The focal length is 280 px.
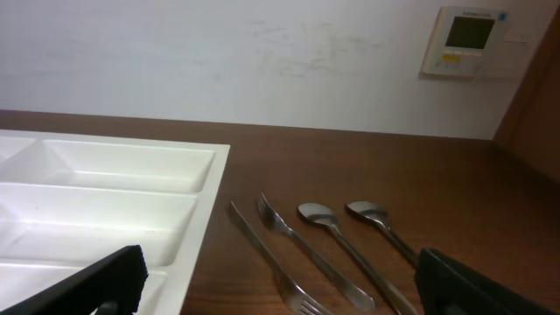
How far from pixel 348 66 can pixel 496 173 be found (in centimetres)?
34.5

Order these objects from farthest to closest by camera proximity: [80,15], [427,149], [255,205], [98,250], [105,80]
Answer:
[427,149] → [105,80] → [80,15] → [255,205] → [98,250]

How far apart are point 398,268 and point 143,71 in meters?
0.55

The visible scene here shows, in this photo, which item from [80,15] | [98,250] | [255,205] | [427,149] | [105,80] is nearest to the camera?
[98,250]

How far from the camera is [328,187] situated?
0.44m

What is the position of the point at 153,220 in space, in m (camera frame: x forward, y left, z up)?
(0.322, 0.141, -0.072)

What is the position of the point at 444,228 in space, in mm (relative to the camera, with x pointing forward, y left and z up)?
(378, -225, -97)

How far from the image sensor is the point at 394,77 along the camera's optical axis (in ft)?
1.91

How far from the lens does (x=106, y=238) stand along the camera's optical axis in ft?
1.01

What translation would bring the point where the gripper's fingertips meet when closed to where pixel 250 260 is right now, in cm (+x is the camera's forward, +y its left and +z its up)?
(21.0, 2.9, -7.7)

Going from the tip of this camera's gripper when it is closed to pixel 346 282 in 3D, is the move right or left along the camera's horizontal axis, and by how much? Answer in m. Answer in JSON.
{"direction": "right", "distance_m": 0.072}

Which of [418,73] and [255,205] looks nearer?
[255,205]

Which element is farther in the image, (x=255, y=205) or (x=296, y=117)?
(x=296, y=117)

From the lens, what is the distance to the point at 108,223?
0.32 meters

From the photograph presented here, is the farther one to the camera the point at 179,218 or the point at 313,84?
the point at 313,84

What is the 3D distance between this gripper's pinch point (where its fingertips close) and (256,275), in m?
0.21

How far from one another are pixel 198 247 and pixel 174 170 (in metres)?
0.19

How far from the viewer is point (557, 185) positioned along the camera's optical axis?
20.01 inches

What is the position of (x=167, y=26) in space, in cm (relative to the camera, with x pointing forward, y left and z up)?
(51.9, 20.2, 23.9)

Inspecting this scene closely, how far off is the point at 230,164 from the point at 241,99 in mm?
181

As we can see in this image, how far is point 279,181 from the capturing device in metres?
0.44

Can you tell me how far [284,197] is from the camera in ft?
1.33

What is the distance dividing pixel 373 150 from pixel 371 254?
28.0cm

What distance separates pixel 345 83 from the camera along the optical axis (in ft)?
1.92

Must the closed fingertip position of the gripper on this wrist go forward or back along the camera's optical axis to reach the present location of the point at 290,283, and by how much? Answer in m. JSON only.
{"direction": "forward", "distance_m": 0.187}

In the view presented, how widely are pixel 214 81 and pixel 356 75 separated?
28.8 centimetres

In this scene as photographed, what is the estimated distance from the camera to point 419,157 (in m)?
0.56
